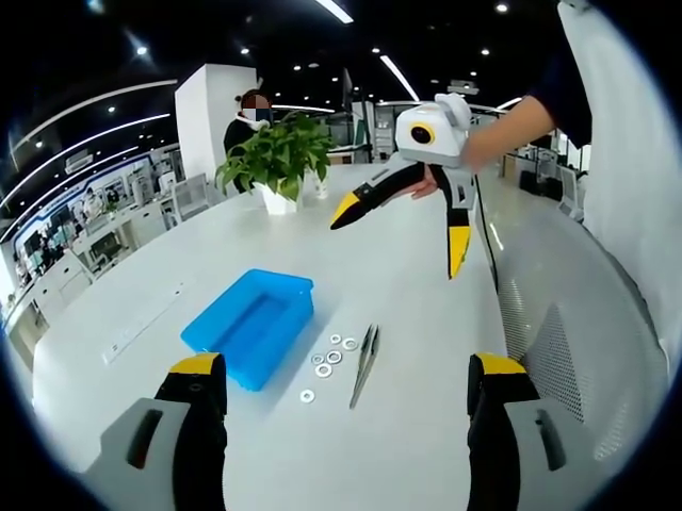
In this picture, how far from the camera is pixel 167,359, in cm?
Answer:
23.3 centimetres
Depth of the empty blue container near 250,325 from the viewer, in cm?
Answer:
30.2 centimetres
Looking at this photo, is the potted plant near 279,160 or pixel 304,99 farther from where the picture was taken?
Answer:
pixel 304,99
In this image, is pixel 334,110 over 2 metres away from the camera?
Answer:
yes
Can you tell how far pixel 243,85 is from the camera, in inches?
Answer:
98.2 inches
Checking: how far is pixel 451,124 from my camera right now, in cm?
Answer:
18.8 centimetres
